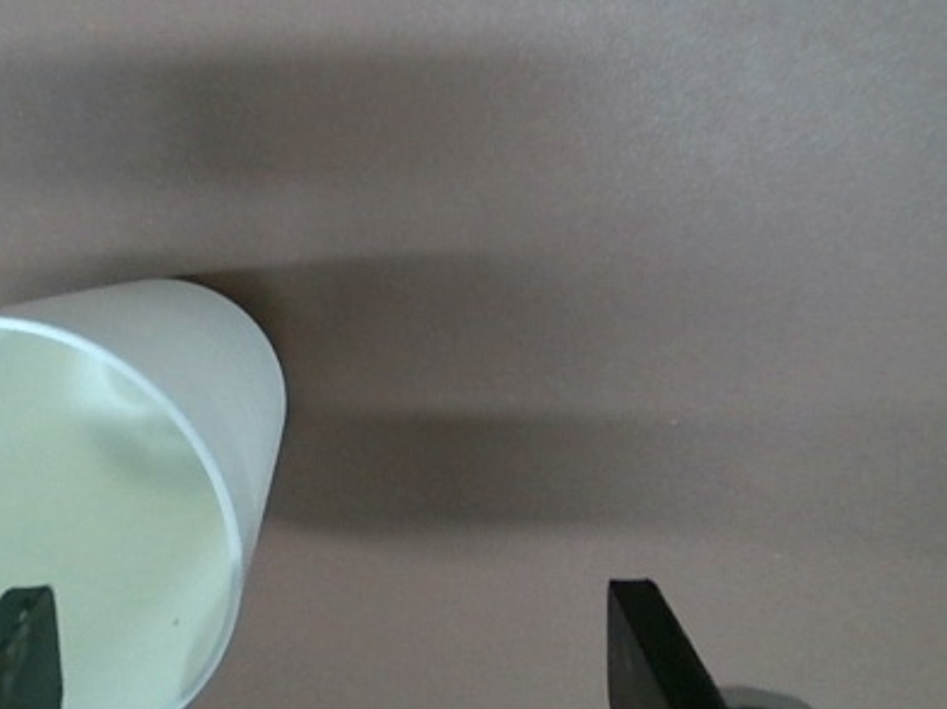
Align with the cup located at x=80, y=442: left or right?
left
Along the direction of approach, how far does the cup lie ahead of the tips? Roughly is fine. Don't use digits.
six centimetres
